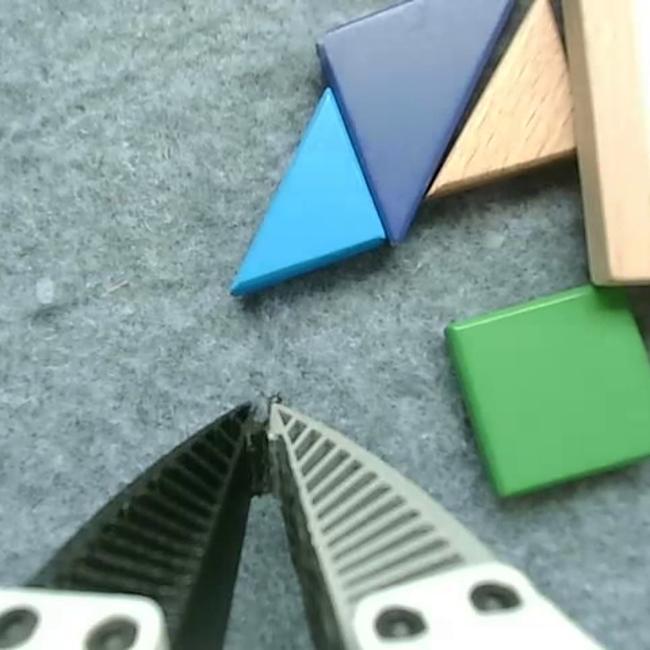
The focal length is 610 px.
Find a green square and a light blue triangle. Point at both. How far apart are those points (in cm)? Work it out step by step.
Green square: pixel (555, 385), depth ≈ 11.8 cm
Light blue triangle: pixel (309, 203), depth ≈ 12.6 cm
Gap across the image ≈ 6.0 cm
Depth gap = 12.6 − 11.8 = 0.8 cm
Distance = √(gap across the image² + depth gap²) = √(6.0² + 0.8²) = 6.1 cm
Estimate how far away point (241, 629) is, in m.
0.133
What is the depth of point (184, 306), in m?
0.137
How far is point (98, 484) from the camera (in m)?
0.137
